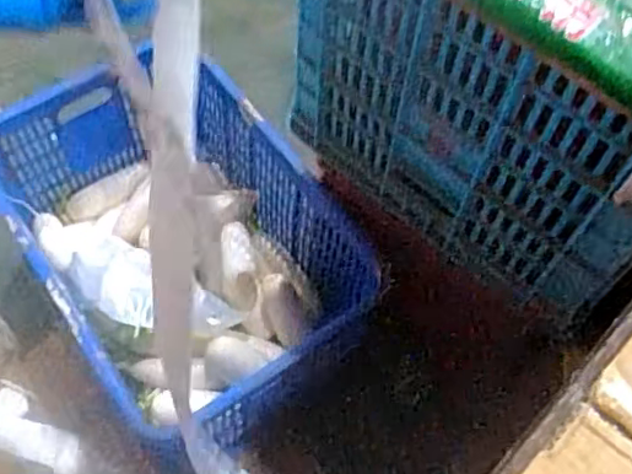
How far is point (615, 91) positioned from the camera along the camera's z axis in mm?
580

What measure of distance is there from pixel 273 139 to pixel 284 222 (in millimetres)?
154

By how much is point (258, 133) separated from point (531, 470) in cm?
86.5

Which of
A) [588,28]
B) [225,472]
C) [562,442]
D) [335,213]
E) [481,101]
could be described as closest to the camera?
[562,442]

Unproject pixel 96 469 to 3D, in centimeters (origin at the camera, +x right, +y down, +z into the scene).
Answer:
(-35.9, 38.0, 119.5)

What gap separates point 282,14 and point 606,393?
137.9 cm

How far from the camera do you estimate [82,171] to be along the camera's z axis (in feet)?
4.406

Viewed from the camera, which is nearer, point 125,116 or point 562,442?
point 562,442

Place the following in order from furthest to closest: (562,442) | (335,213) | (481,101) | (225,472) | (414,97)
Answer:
1. (335,213)
2. (225,472)
3. (414,97)
4. (481,101)
5. (562,442)

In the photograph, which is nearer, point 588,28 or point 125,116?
point 588,28

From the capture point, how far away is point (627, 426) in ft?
1.425

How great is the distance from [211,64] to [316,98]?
38.6 cm

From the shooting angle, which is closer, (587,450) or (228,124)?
(587,450)

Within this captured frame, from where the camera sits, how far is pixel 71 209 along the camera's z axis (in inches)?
54.48

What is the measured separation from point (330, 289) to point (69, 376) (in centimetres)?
46.9

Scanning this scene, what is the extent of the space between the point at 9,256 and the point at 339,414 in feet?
2.405

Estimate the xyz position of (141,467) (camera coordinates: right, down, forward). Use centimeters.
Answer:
(-28.2, 37.2, 118.6)

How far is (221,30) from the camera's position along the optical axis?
5.556ft

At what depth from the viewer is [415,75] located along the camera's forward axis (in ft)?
2.492

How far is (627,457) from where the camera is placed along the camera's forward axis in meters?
0.426

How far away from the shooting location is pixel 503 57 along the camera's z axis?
0.644 meters

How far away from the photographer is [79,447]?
1209 mm

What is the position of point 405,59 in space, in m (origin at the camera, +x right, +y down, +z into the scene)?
(0.090, -0.180, 0.752)
